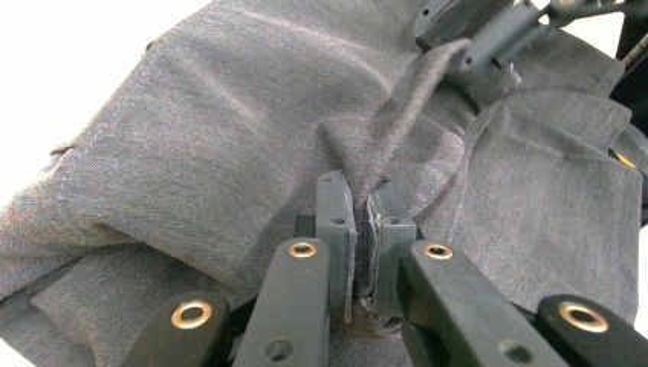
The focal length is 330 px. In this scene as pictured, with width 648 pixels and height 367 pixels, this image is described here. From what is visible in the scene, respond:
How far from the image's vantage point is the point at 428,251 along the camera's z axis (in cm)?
7.3

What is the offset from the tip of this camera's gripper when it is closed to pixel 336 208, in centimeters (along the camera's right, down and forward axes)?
(-0.1, 1.1, -2.0)

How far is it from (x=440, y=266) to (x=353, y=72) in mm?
101

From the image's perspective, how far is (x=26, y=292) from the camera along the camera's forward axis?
9.2 centimetres

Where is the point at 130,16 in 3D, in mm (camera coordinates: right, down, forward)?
(-111, -96, 189)

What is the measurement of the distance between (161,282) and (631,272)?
0.211 meters

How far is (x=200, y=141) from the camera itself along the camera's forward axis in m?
0.101

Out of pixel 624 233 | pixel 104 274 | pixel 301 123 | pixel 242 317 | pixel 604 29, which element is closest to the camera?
pixel 242 317

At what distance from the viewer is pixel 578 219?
171 millimetres

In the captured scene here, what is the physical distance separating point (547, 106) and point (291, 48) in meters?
0.159

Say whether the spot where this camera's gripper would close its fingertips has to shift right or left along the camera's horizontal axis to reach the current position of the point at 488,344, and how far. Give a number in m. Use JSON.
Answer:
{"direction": "right", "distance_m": 0.019}

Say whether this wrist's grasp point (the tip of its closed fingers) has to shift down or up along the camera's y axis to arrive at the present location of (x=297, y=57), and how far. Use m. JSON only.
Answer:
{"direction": "up", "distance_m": 0.048}

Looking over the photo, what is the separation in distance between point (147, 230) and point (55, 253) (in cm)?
2.8

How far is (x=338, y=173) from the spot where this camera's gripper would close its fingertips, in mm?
4

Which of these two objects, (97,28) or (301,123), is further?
(97,28)

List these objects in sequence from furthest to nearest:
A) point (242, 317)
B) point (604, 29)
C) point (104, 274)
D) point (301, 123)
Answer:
point (604, 29) → point (301, 123) → point (104, 274) → point (242, 317)

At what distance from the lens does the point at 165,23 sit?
192 millimetres

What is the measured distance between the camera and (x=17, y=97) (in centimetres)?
15.2

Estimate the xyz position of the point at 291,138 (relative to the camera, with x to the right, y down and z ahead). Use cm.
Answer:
(-1.3, -1.7, 12.8)

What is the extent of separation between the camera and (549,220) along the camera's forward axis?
169mm

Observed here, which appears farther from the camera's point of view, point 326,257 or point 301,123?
point 301,123

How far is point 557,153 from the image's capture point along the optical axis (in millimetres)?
186

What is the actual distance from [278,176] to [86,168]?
55 millimetres

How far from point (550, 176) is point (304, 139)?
14.1 centimetres

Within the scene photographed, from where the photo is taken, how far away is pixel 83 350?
0.090m

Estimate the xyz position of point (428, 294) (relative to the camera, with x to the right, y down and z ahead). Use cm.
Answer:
(2.0, 2.1, 6.2)

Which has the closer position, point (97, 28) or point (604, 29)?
point (97, 28)
